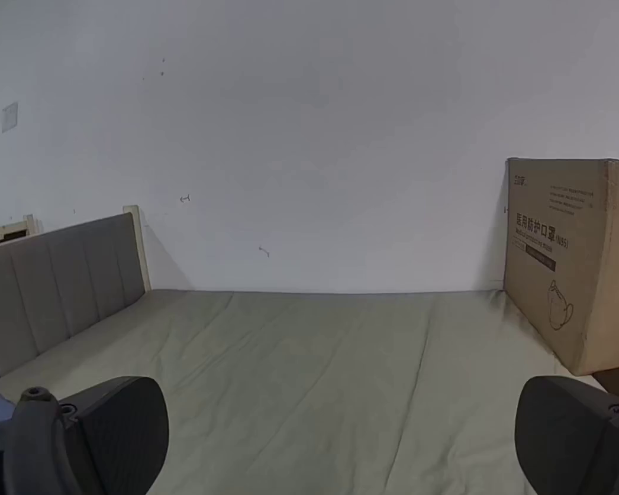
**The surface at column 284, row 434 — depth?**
0.57 metres

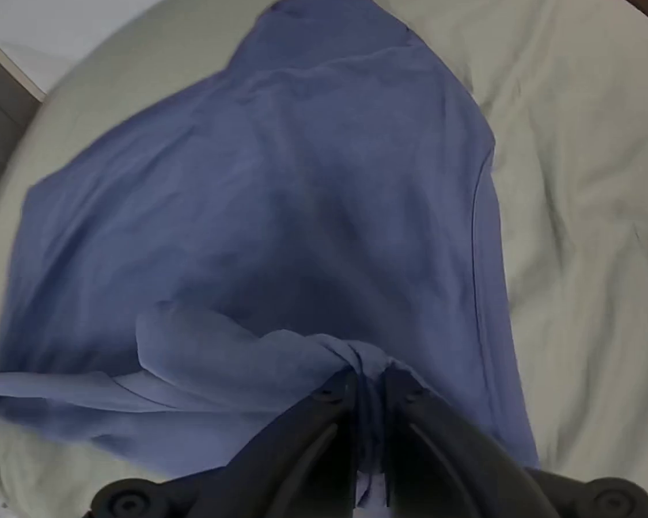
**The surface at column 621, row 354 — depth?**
0.12 metres

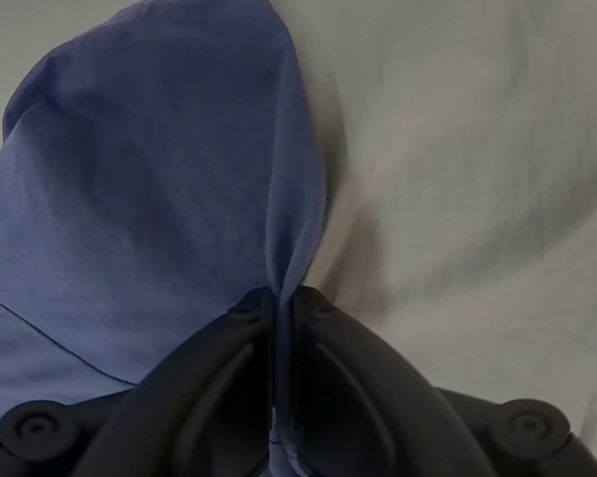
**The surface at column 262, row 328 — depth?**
0.09 metres

